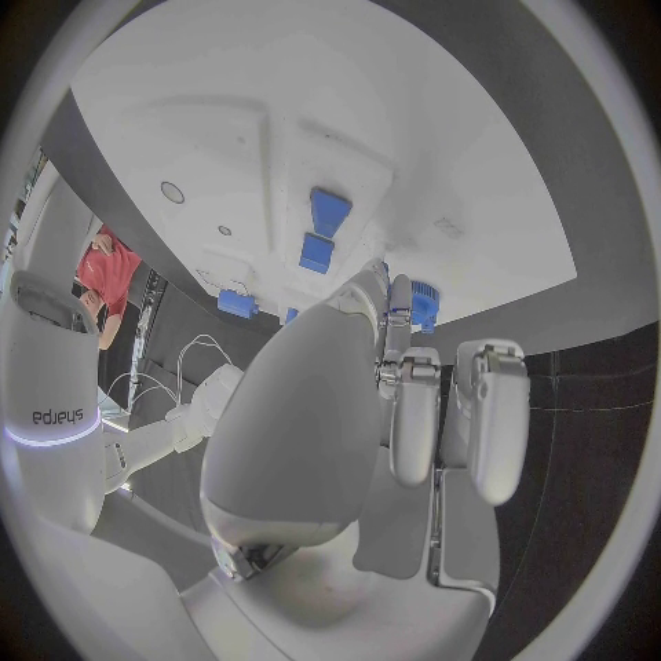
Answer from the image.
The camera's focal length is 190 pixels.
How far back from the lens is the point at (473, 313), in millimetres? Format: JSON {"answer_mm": 181}
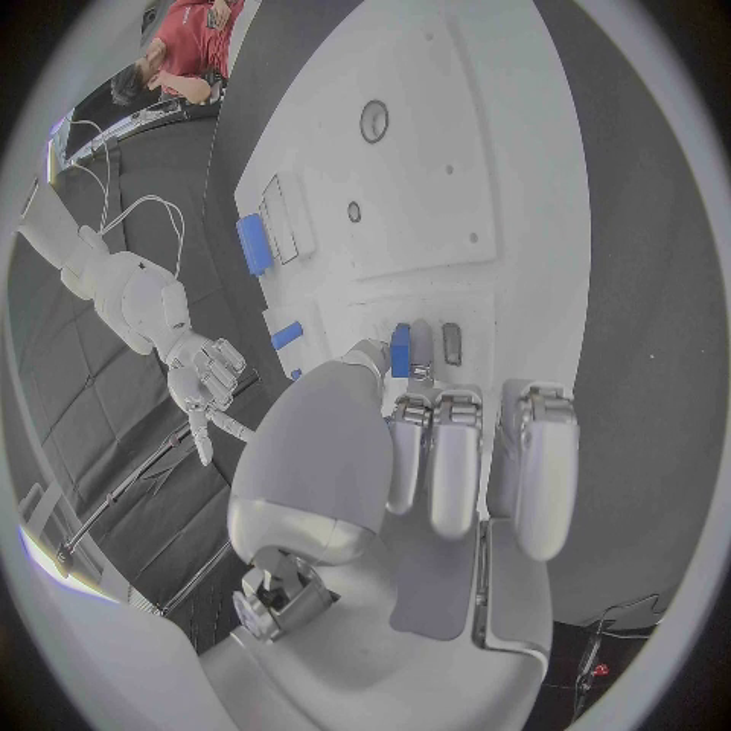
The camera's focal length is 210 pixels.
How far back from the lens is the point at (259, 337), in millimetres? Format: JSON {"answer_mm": 440}
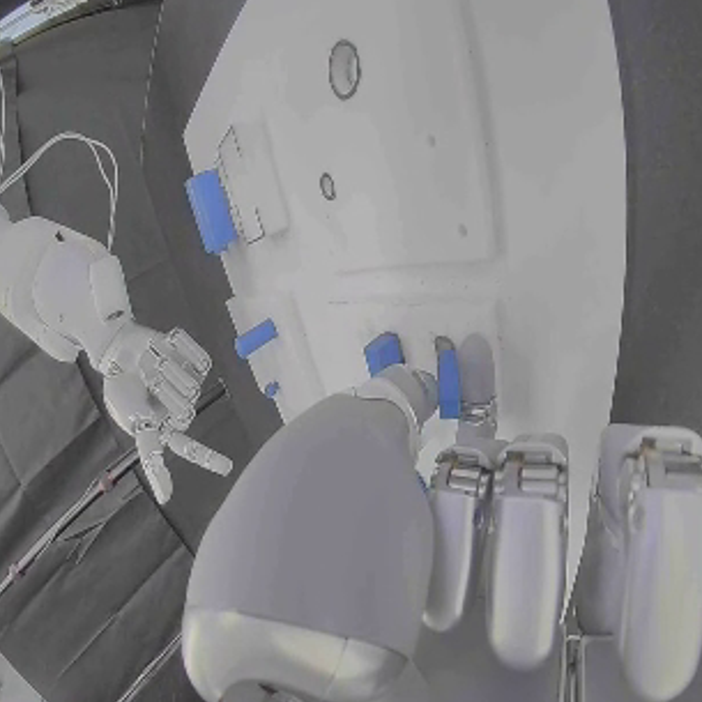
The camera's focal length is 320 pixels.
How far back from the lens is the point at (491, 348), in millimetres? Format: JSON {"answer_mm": 129}
